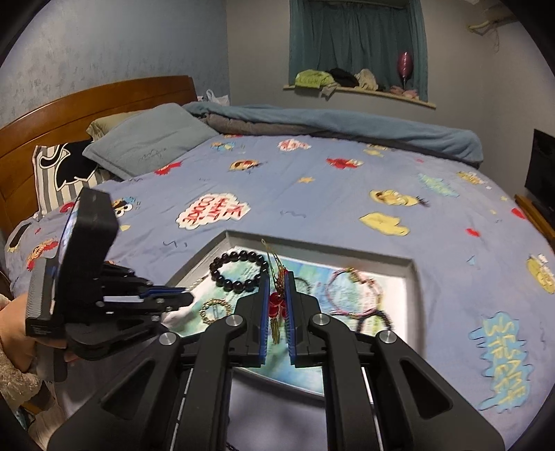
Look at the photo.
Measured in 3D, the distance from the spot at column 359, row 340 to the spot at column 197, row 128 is 1291 mm.
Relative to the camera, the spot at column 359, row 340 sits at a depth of 72 mm.
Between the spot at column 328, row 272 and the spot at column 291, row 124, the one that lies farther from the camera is the spot at column 291, row 124.
